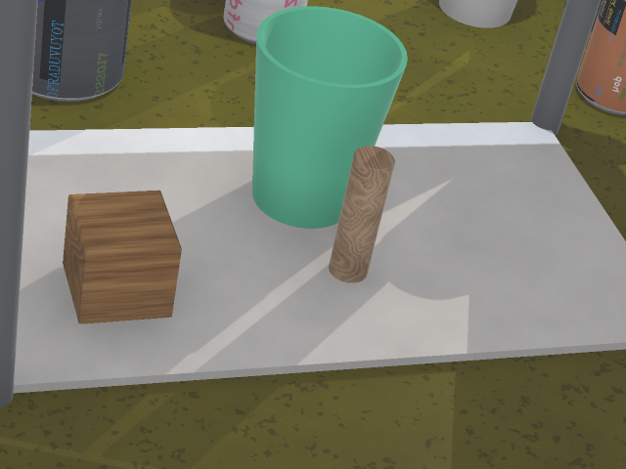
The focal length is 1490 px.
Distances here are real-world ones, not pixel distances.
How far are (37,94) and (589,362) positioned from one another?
35.7 cm

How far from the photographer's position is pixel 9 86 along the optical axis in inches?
22.66

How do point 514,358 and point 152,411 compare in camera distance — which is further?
point 514,358

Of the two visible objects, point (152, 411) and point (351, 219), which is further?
point (351, 219)

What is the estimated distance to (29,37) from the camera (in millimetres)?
567

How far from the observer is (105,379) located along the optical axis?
0.703 m

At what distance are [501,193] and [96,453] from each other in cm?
31.9

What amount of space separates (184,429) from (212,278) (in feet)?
0.347

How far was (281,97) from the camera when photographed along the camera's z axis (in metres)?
0.767

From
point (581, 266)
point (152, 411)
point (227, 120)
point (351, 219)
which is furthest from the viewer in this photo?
point (227, 120)

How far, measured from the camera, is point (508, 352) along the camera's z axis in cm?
76.9

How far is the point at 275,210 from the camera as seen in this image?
0.818 m

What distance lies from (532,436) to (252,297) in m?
0.158

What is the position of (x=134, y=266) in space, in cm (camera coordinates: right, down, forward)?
(-8.6, 1.5, 71.4)

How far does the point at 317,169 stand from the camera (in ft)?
2.592

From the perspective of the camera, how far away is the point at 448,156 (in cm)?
90.1

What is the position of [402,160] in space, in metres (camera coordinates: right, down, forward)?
(0.053, -0.044, 0.889)
